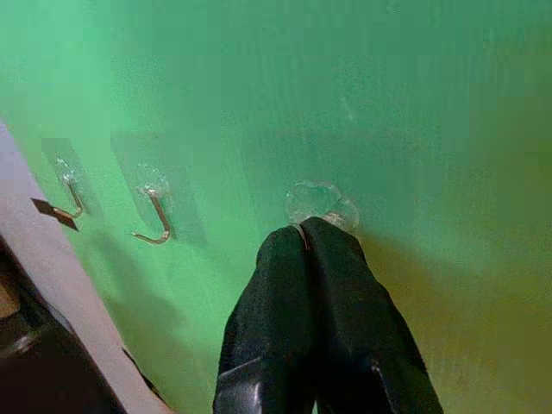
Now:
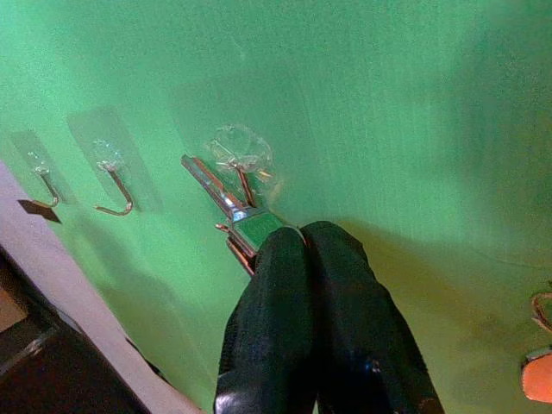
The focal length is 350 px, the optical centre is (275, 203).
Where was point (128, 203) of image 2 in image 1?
[165, 232]
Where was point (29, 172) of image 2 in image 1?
[55, 179]
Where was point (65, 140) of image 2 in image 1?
[104, 155]
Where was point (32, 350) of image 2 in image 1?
[20, 348]
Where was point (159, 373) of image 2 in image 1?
[152, 387]
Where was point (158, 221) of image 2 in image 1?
[195, 253]
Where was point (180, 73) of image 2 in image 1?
[265, 119]
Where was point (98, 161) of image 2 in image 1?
[140, 185]
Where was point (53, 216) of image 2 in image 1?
[70, 224]
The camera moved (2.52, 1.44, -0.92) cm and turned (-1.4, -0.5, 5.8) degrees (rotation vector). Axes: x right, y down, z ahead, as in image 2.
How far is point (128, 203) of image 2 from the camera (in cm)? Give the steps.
Match in image 1: (165, 232)
Lens distortion: small
With the camera's turn undone = (165, 232) rotated by (1.4, 0.5, -5.8) degrees = (172, 234)
Disparity in x = 172 - 128 = 44 px
Pixels from centre = 172 - 275 = -103 px
Depth = (focal length * move right - pixels from centre * move ahead) / disparity = (350 * 2.52 - (-103) * (-0.92)) / 44 = (882 - 94.76) / 44 = 787.24 / 44 = 17.9 cm
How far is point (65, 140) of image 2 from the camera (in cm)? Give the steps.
Match in image 1: (104, 155)
Lens distortion: small
With the camera's turn undone = (104, 155) rotated by (1.4, 0.5, -5.8) degrees = (103, 164)
Disparity in x = 103 - 65 = 38 px
Pixels from centre = 103 - 275 = -172 px
Depth = (focal length * move right - pixels from centre * move ahead) / disparity = (350 * 2.52 - (-172) * (-0.92)) / 38 = (882 - 158.24) / 38 = 723.76 / 38 = 19.0 cm
